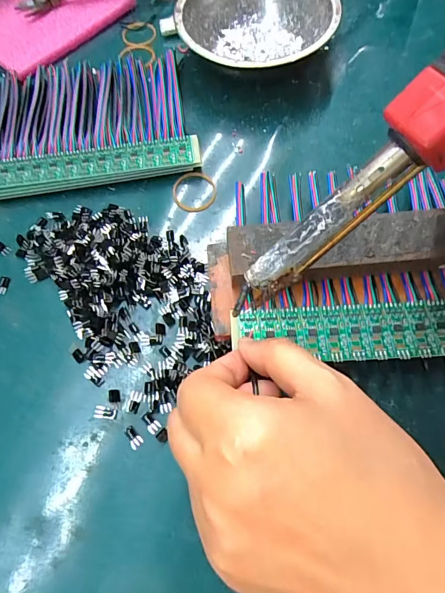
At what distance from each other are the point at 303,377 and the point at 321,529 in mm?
55

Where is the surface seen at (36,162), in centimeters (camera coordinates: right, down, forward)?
(-14.0, -10.1, 28.4)

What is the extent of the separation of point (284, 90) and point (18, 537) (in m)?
0.350

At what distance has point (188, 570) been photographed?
20.4cm

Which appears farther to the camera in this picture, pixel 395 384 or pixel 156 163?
pixel 156 163

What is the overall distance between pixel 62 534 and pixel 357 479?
158 millimetres

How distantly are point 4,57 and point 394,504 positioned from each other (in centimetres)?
42.5

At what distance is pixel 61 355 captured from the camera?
239mm

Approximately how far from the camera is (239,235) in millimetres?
227

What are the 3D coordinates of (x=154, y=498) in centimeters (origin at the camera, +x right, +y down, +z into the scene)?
(-3.6, 10.6, 21.4)

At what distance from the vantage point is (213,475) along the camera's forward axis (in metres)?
0.142

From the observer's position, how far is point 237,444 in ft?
0.448

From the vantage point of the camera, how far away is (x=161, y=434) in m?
0.222

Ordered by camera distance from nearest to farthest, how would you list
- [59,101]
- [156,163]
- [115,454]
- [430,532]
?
[430,532] → [115,454] → [156,163] → [59,101]

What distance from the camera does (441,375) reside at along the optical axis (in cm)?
23.5

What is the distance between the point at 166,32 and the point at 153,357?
30.1cm

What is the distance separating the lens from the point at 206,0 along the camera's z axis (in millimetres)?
326

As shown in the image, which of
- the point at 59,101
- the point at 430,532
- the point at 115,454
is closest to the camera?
the point at 430,532

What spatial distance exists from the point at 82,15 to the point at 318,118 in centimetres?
24.7

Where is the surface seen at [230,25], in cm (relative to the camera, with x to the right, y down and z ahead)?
(0.7, -24.9, 34.4)

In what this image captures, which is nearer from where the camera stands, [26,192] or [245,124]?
[26,192]

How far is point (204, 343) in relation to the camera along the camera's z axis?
23.7 centimetres

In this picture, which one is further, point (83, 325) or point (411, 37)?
point (411, 37)
